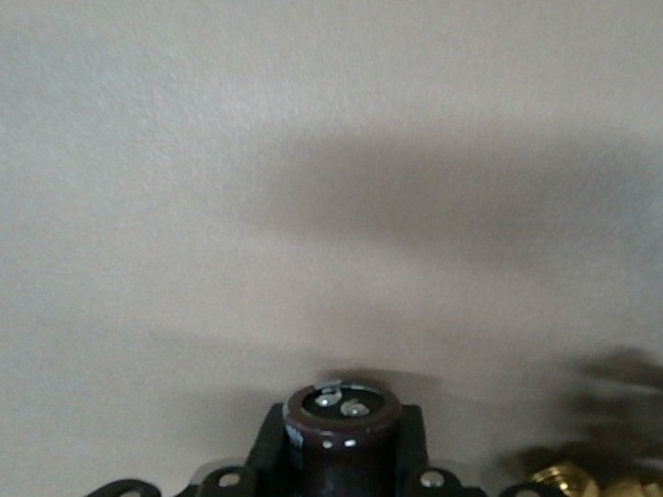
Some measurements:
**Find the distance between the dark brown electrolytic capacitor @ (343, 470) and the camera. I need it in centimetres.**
13.1 centimetres

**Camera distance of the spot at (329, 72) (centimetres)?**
15.7 centimetres

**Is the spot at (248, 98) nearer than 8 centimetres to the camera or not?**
nope

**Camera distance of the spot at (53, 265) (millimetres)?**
175 millimetres

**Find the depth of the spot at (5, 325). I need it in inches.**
7.1 inches

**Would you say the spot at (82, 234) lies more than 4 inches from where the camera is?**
yep

